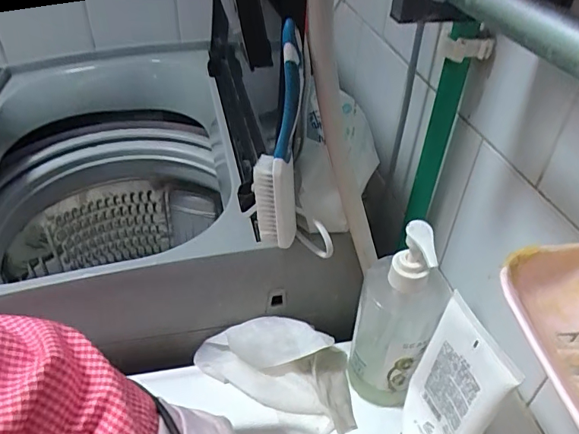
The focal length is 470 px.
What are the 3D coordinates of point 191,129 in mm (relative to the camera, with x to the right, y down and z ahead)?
(-176, -157, 842)

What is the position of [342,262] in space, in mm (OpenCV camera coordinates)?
(54, 47, 481)

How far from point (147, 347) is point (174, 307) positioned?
0.196 feet

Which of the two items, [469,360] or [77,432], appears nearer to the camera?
[77,432]

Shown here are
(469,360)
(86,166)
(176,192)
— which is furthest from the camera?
(176,192)

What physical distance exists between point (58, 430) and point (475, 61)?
0.38m

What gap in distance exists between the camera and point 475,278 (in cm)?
43.4

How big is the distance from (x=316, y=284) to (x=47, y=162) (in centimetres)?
49.1

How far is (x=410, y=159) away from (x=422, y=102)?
0.08 metres

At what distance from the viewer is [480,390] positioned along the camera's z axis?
328mm

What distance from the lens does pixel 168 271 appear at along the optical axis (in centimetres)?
45.1

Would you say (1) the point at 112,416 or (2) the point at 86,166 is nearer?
(1) the point at 112,416

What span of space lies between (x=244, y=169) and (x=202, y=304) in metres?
0.19

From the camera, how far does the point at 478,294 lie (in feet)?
1.43

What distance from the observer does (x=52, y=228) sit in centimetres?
90.2

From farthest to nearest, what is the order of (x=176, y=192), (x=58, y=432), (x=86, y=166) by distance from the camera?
(x=176, y=192) → (x=86, y=166) → (x=58, y=432)

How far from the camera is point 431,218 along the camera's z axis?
1.612 feet

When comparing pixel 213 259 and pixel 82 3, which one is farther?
pixel 82 3

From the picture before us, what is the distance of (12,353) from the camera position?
0.799 ft

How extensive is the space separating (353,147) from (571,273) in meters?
0.27

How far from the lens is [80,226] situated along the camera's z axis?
930 millimetres

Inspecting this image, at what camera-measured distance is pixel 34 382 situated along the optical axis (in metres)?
0.23

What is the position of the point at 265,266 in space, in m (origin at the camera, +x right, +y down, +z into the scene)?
(-0.024, 0.050, 0.473)
